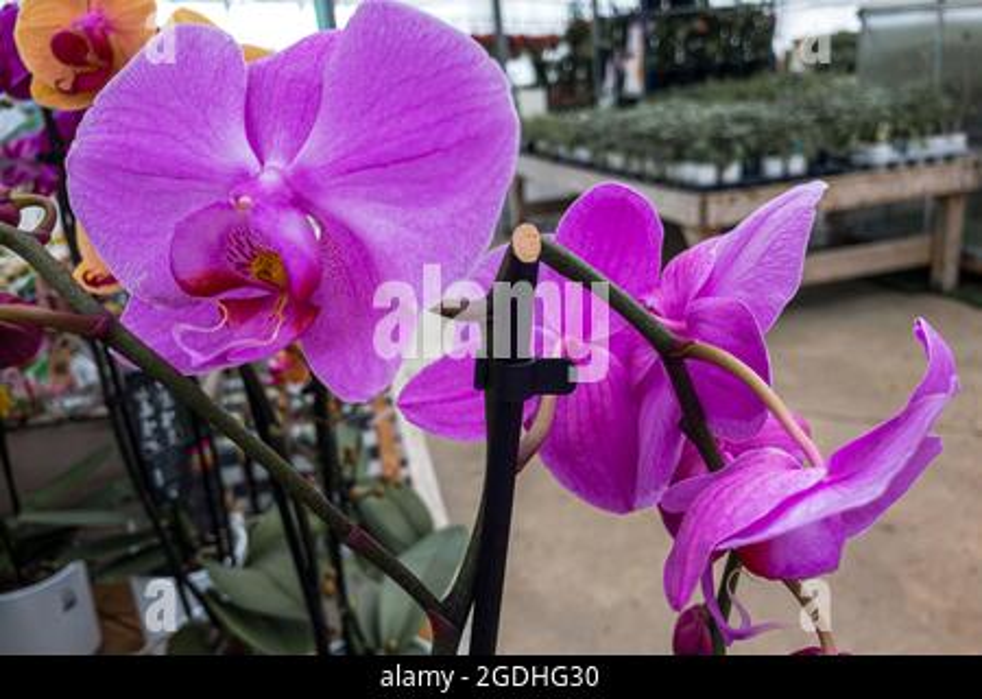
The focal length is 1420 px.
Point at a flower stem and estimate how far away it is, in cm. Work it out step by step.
Pixel: (677, 378)
Endpoints: (546, 239), (725, 654)
Apparent span = sqrt((725 - 546)^2 + (654 - 239)^2) = 452 px
Physical span ≈ 8.7 cm
Depth = focal length * physical span / apparent span = 1420 * 8.7 / 452 = 27.3 cm
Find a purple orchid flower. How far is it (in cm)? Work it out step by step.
Pixel: (636, 385)
Endpoints: (452, 437), (823, 188)
Apparent span = sqrt((823 - 452)^2 + (437 - 188)^2) = 447 px
Physical span ≈ 9.6 cm
Depth = focal length * physical span / apparent span = 1420 * 9.6 / 447 = 30.5 cm
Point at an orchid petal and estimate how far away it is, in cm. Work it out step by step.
Pixel: (160, 153)
Endpoints: (114, 274), (210, 29)
Apparent span = sqrt((210 - 114)^2 + (274 - 29)^2) = 263 px
Physical span ≈ 5.1 cm
Depth = focal length * physical span / apparent span = 1420 * 5.1 / 263 = 27.5 cm
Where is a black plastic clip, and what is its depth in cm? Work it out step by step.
Pixel: (527, 378)
Endpoints: (474, 378), (575, 376)
Apparent span = sqrt((575 - 474)^2 + (378 - 376)^2) = 101 px
Physical span ≈ 1.9 cm
Depth = focal length * physical span / apparent span = 1420 * 1.9 / 101 = 26.7 cm
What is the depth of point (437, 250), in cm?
26.0
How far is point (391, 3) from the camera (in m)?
0.250
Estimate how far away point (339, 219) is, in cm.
27.4
